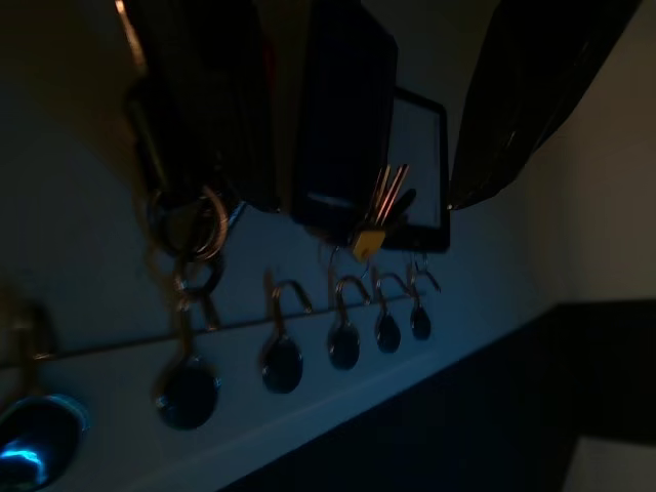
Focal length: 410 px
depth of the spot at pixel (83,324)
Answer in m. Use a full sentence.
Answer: From where the picture was taken, the spot at pixel (83,324) is about 0.109 m away.
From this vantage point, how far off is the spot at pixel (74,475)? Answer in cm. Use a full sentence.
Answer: Measured from the camera, the spot at pixel (74,475) is 10.2 cm away.
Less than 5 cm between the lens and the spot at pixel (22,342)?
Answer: No
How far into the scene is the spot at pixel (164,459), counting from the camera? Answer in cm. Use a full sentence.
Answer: In camera coordinates, the spot at pixel (164,459) has a depth of 12.2 cm.
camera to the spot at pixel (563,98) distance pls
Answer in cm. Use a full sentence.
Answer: In this image, the depth of the spot at pixel (563,98) is roughly 7.0 cm.
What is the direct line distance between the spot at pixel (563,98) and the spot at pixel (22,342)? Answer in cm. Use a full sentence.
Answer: Taking depth into account, the spot at pixel (563,98) and the spot at pixel (22,342) are 12.8 cm apart.
